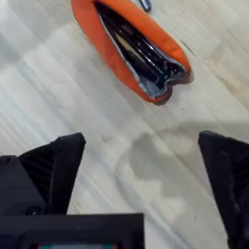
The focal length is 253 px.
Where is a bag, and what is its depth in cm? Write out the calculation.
Pixel: (130, 44)
Opposite edges: (107, 64), (152, 19)
Size in the image = sqrt((152 - 107)^2 + (64 - 19)^2) = 64 px
Real size ≈ 9.4 cm
Depth = focal length * real size / size in the image = 253 * 9.4 / 64 = 37.2 cm
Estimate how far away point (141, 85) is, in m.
0.357
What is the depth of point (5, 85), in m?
0.470
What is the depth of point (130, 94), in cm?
43.6
